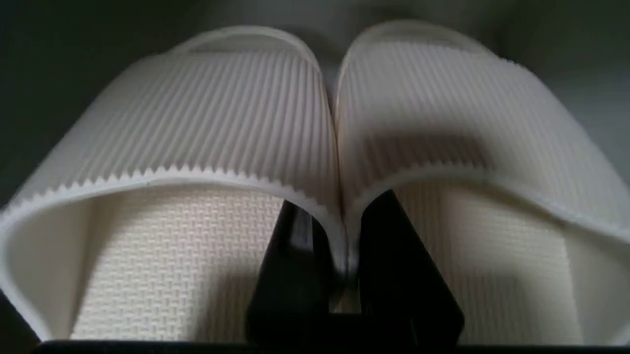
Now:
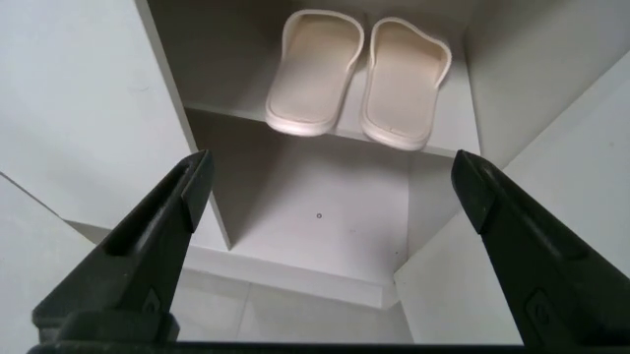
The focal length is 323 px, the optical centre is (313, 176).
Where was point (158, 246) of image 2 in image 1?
on the gripper
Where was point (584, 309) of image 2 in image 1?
on the gripper
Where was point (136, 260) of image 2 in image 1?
on the gripper
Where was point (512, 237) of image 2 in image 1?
on the gripper
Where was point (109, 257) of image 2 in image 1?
on the gripper
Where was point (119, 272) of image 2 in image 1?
on the gripper
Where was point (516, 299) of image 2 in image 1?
on the gripper
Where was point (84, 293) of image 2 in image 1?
on the gripper
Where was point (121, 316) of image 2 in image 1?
on the gripper
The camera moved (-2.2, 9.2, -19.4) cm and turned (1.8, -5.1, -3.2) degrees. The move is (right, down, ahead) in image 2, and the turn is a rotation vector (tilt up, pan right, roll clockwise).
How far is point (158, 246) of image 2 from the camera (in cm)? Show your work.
In image 1: it moves with the camera, so can't triangulate
Estimated depth ≈ 8.0 cm
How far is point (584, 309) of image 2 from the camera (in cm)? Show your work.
In image 1: it moves with the camera, so can't triangulate
Estimated depth ≈ 6.5 cm
